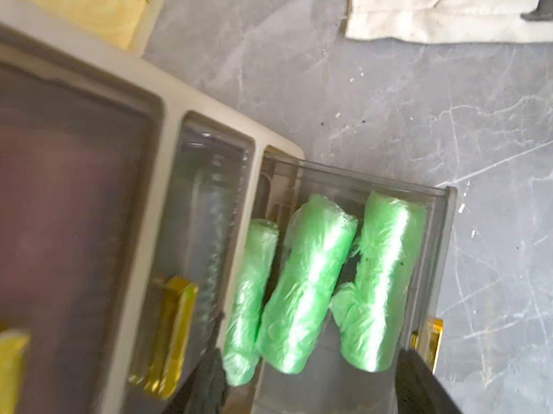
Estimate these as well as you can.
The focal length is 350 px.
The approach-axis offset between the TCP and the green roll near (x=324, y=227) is 12.4 cm.
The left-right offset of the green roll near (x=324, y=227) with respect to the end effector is 1.3 cm to the right.
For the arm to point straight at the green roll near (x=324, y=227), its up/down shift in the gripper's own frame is 4.5 cm down.
